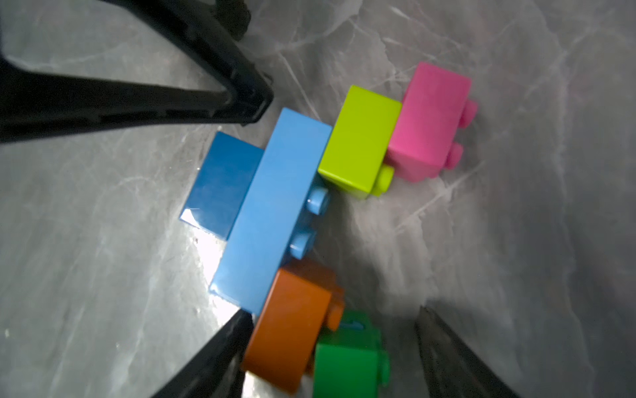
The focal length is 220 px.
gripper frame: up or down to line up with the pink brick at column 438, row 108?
up
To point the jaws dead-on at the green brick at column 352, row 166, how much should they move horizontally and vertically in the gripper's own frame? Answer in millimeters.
right by 7, up by 62
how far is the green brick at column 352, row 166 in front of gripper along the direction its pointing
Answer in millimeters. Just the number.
8
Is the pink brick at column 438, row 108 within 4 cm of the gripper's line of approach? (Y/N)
N
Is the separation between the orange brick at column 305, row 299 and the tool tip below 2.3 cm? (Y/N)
N
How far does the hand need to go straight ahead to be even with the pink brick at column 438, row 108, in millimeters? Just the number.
16
